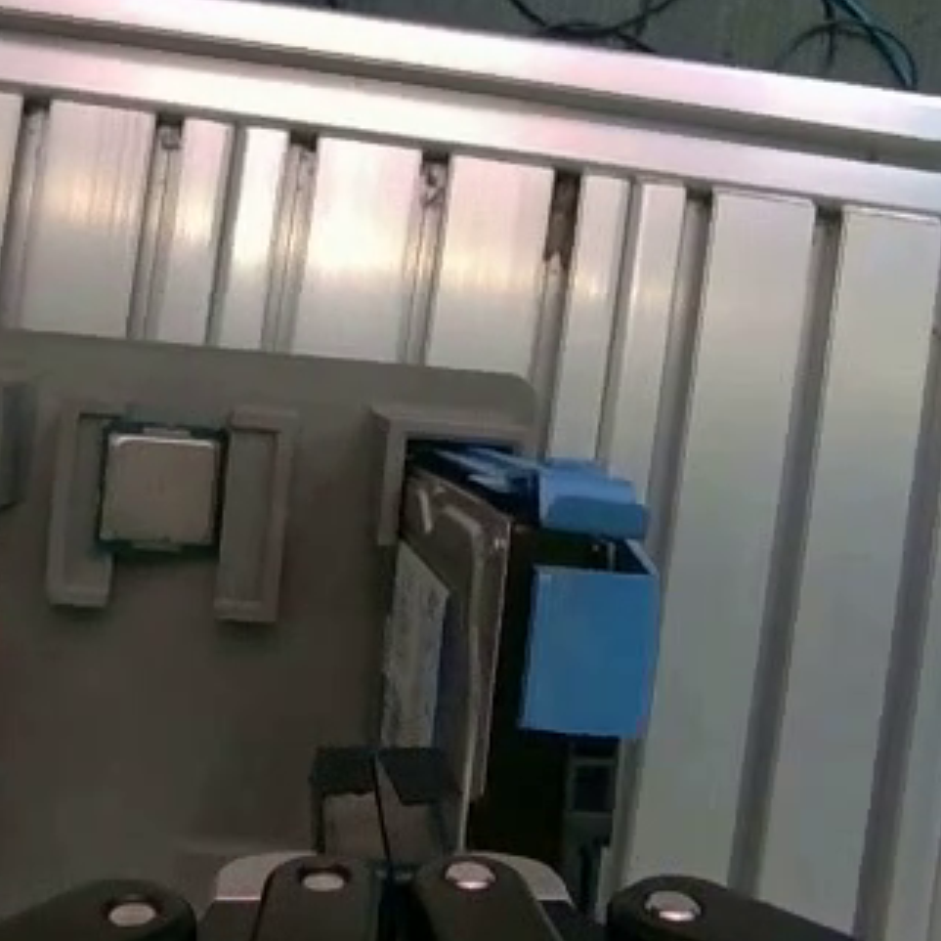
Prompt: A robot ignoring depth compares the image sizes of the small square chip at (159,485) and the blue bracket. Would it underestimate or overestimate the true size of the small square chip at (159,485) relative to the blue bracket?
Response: underestimate

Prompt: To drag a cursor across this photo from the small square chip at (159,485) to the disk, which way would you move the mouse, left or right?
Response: right

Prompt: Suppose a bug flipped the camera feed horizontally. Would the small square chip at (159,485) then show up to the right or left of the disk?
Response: right

